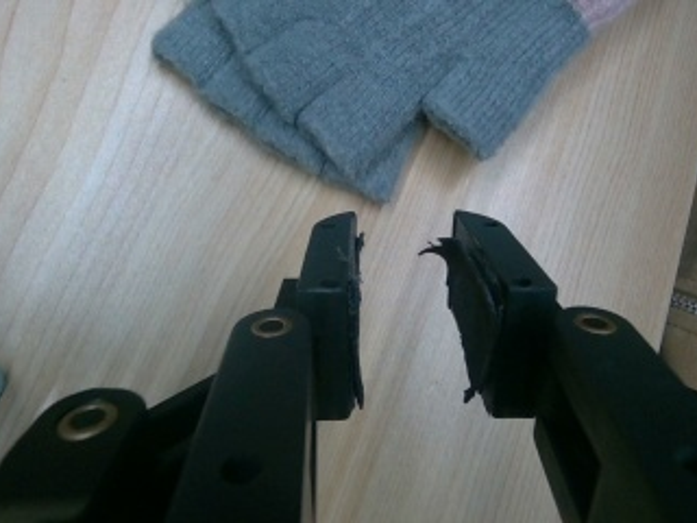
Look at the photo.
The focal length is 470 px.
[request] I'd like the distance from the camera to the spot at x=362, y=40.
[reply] 0.158 m
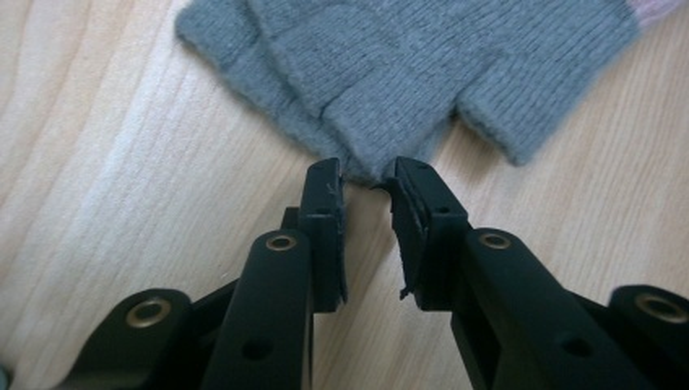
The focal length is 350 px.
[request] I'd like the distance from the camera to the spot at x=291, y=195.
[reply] 0.110 m
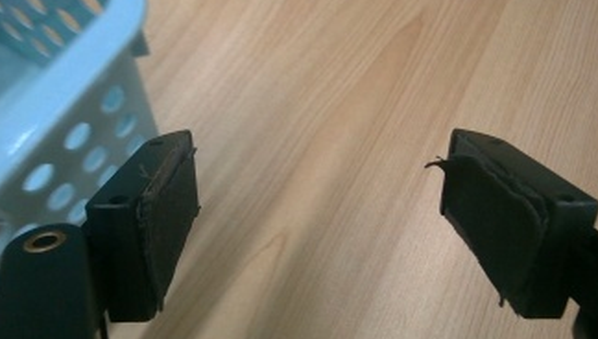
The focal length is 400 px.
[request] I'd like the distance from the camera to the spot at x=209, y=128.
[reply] 0.175 m
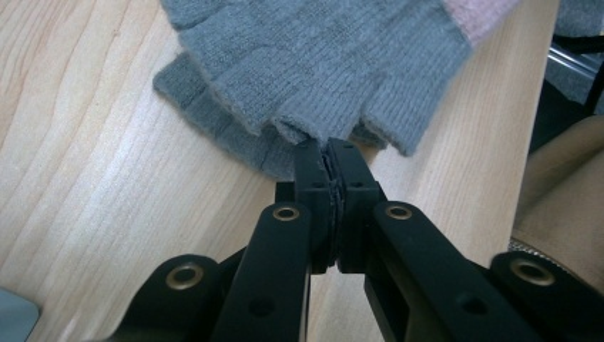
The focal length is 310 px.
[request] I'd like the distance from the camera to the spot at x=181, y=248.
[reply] 0.137 m
